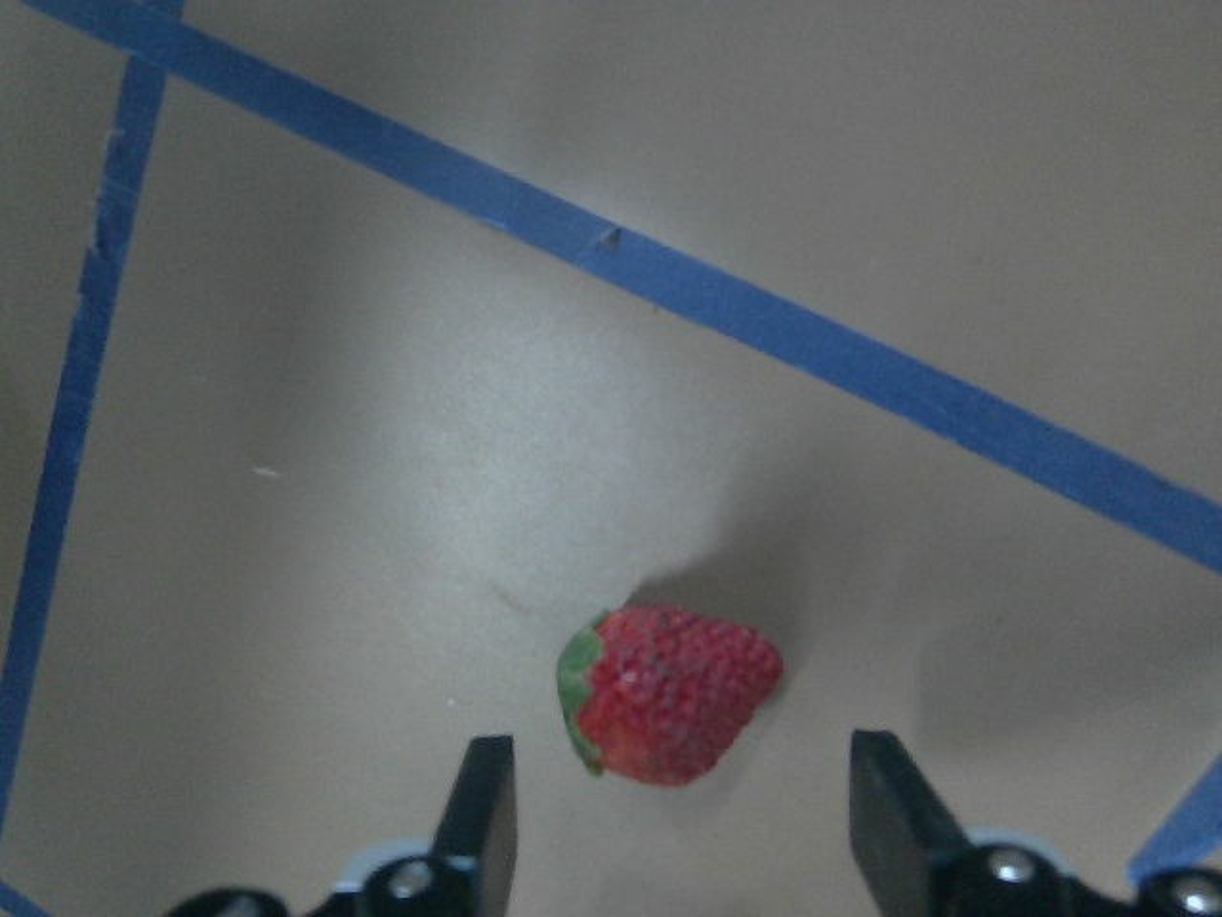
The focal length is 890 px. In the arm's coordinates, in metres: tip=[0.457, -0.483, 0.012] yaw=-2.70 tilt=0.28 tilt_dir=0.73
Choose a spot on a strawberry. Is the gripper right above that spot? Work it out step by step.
Strawberry: at (663, 682)
Where the gripper would land: (681, 780)
Error right in the picture ≈ -0.001 m
Error up in the picture ≈ 0.024 m
Picture right, in the arm's axes = (cos(yaw), sin(yaw)) = (cos(-2.70), sin(-2.70)) = (-0.904, -0.427)
Picture up, in the arm's axes = (-sin(yaw), cos(yaw)) = (0.427, -0.904)
Move = error right × picture right + error up × picture up = -0.001 × (-0.904, -0.427) + 0.024 × (0.427, -0.904) = (0.011, -0.021) m
Goal = tip + move = (0.457, -0.483) + (0.011, -0.021) = (0.468, -0.504) m
Length of the move = √(0.011² + (-0.021)²) = 0.024 m
Lined up (within 0.02 m)? 0.024 ≥ 0.02, so no
